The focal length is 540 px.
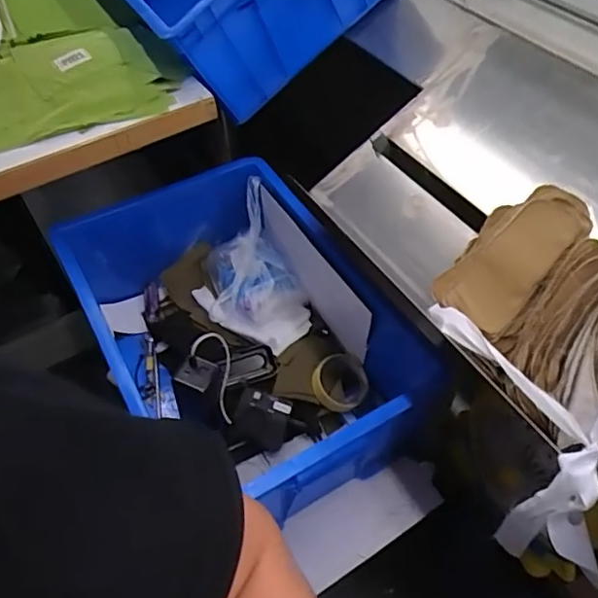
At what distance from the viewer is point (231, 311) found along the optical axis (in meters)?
0.881

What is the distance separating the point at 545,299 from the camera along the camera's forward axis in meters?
0.551

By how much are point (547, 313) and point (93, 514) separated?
0.572m

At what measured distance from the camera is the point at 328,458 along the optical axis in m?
0.600

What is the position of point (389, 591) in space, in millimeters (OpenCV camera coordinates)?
(166, 538, 996)

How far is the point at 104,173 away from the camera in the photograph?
95.9 centimetres

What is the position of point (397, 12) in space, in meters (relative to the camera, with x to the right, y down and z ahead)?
(0.156, -0.455, 0.865)

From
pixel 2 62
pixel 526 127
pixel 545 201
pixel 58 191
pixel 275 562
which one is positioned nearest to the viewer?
pixel 275 562

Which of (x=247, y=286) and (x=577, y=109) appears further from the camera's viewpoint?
(x=247, y=286)

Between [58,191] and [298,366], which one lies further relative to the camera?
[58,191]

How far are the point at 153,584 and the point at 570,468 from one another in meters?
0.487

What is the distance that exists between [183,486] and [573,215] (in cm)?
55.6

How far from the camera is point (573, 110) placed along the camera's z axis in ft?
2.191

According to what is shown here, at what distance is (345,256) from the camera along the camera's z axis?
2.443ft

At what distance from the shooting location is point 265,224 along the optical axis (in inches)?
36.42

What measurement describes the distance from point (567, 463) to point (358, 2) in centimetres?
71.2

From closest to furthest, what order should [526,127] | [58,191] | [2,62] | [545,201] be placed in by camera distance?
1. [545,201]
2. [526,127]
3. [2,62]
4. [58,191]

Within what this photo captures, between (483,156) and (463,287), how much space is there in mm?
207

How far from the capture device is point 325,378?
794 millimetres

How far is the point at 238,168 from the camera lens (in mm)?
867

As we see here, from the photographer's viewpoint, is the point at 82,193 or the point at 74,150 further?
the point at 82,193

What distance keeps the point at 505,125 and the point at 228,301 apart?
1.566 ft

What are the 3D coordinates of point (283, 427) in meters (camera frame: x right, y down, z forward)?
(-0.022, 0.183, 0.772)
